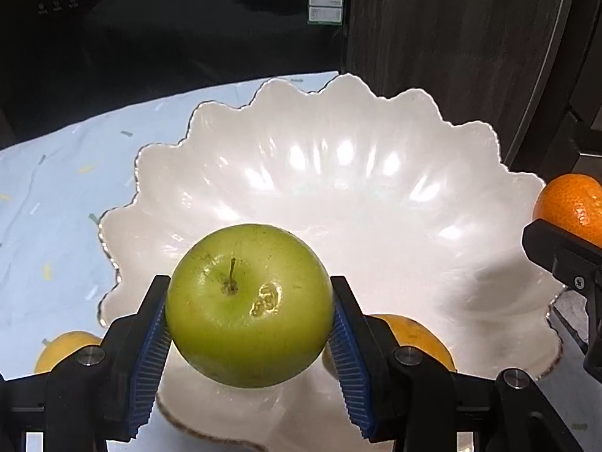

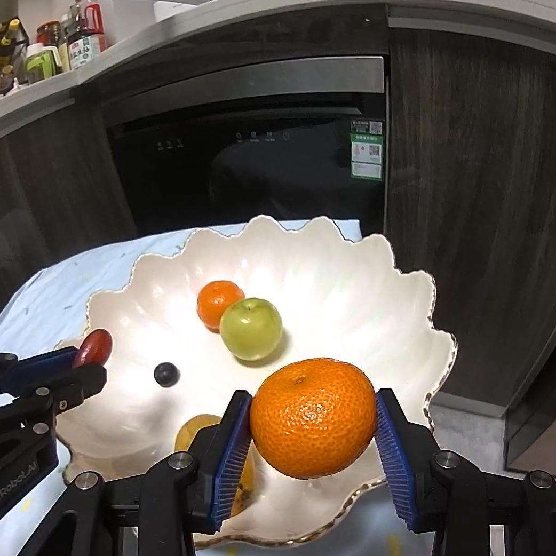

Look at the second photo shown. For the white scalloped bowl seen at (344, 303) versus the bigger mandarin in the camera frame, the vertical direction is up.
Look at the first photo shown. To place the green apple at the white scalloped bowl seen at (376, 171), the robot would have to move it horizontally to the right in the image.
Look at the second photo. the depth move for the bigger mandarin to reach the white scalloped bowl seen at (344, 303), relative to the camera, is farther
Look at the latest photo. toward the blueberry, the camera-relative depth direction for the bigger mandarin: farther
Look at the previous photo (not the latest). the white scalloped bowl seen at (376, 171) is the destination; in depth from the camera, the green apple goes farther
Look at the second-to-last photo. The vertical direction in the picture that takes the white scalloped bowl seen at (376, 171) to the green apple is down.
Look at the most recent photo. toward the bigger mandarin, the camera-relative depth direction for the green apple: closer
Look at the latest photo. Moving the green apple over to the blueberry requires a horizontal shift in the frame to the left.
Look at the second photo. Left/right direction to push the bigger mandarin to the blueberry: left.
